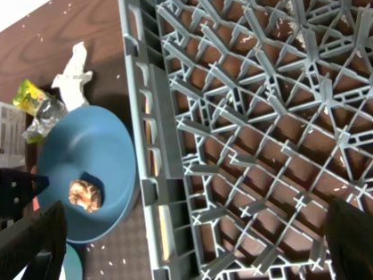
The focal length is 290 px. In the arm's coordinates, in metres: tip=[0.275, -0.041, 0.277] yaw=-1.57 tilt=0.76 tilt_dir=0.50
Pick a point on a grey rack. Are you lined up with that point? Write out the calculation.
Grey rack: at (300, 92)
Where the gripper would land if it went straight down: (296, 195)
Error right in the picture ≈ 0.012 m
Error up in the picture ≈ 0.125 m
Picture right, in the arm's axes = (cos(yaw), sin(yaw)) = (cos(-1.57), sin(-1.57)) = (0.001, -1.000)
Picture up, in the arm's axes = (-sin(yaw), cos(yaw)) = (1.000, 0.001)
Move = error right × picture right + error up × picture up = 0.012 × (0.001, -1.000) + 0.125 × (1.000, 0.001) = (0.125, -0.012) m
Target = tip + move = (0.275, -0.041) + (0.125, -0.012) = (0.400, -0.053) m
Distance to move = √(0.125² + (-0.012)²) = 0.126 m
Lined up (within 0.02 m)? 0.126 ≥ 0.02, so no
